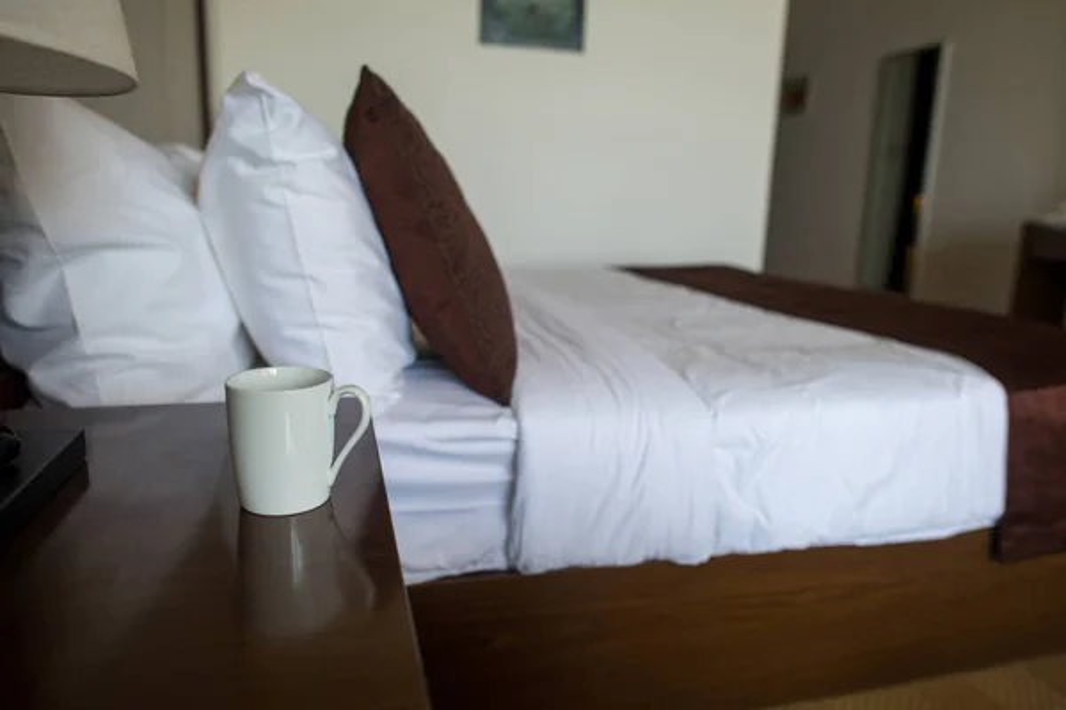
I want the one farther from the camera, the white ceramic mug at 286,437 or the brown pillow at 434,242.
the brown pillow
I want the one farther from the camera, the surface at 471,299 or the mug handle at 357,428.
the surface at 471,299
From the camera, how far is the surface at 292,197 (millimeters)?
roughly 1078 millimeters
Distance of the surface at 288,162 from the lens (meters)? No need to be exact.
roughly 1.08 meters
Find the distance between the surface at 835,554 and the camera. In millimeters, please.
roughly 1250 millimeters
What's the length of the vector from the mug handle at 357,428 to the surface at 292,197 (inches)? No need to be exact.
roughly 12 inches
